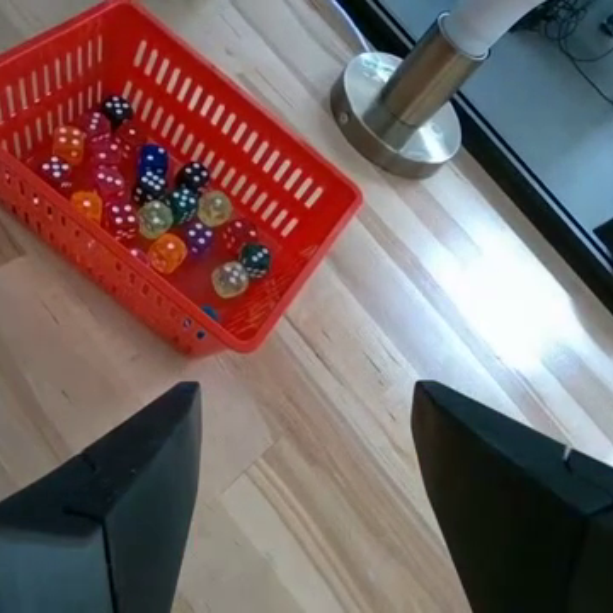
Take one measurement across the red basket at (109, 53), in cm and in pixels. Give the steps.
True size ≈ 11.3 cm
Edges: (66, 256), (217, 71)
Size in the image = √((217 − 66)² + (256 − 71)²) = 239 px
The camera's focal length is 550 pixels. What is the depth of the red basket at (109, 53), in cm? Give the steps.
Distance from the camera = focal length × true size / size in the image = 550 × 11.3 / 239 = 26.0 cm
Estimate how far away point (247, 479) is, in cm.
24.5
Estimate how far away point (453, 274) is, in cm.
35.7
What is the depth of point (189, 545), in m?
0.22
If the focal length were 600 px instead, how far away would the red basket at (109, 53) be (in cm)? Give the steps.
Distance from the camera = focal length × true size / size in the image = 600 × 11.3 / 239 = 28.4 cm
